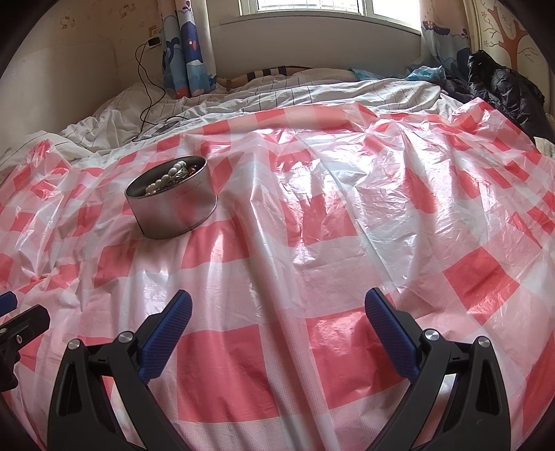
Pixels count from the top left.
The nearer to the camera, of the surface at <280, 280> and the surface at <140, 258>, is the surface at <280, 280>.
Of the surface at <356, 141> and the surface at <191, 282>, the more remote from the camera is the surface at <356, 141>.
The camera sees the surface at <301, 339> at a depth of 96 mm.
